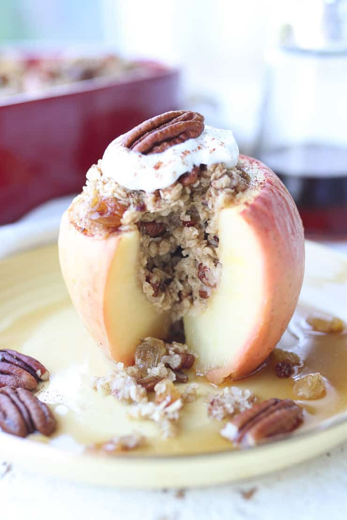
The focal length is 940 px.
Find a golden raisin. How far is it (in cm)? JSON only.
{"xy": [108, 212], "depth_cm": 31.3}
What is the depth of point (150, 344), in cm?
33.5
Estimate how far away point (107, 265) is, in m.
0.311
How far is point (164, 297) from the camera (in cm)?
33.8
